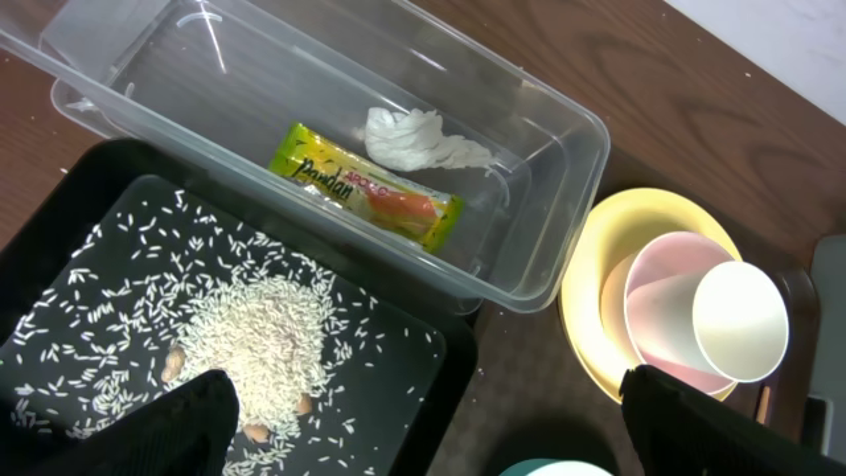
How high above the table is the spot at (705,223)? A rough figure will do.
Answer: 20 millimetres.
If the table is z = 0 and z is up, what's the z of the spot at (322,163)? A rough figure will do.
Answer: 19 millimetres.
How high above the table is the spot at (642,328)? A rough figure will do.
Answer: 42 millimetres.
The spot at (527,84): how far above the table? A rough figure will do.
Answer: 101 millimetres.
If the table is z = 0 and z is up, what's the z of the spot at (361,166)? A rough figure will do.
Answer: 22 millimetres.
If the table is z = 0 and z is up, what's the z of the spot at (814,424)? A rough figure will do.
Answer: 22 millimetres.
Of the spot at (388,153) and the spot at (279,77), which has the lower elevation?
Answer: The spot at (279,77).
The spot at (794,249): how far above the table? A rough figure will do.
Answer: 0 millimetres.
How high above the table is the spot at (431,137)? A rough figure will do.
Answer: 35 millimetres.
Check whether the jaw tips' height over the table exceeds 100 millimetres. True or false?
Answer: True.
